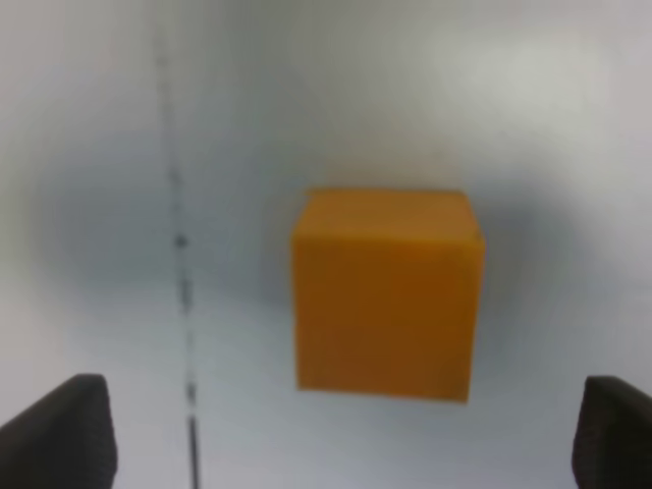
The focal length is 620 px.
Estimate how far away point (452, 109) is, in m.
0.165
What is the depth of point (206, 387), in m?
0.217
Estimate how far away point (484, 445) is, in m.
0.210
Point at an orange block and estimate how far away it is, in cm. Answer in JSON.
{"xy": [386, 295], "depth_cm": 15.5}
